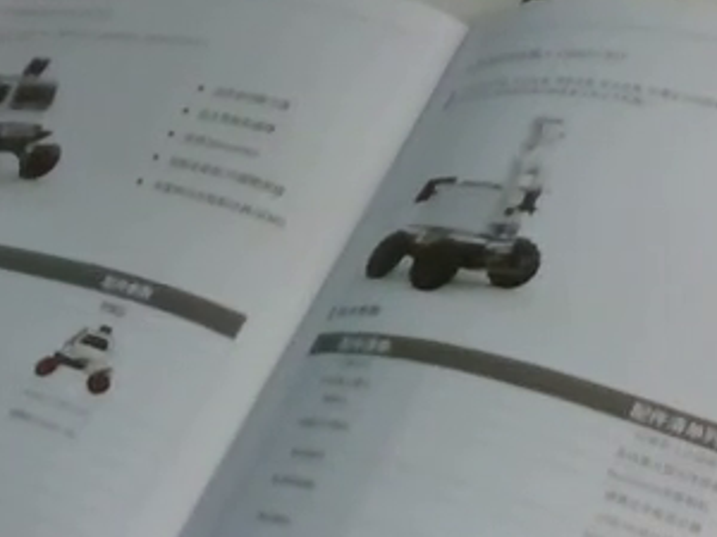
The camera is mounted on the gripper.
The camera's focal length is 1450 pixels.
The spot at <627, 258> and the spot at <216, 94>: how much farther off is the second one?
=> 4in.
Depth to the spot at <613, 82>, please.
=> Its depth is about 18in.
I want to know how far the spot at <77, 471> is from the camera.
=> 16in or so.
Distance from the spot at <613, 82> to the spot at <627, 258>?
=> Approximately 3in.
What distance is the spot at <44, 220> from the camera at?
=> About 19in from the camera.
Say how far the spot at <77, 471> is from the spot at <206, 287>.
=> 3in
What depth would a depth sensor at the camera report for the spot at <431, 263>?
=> Approximately 17in.
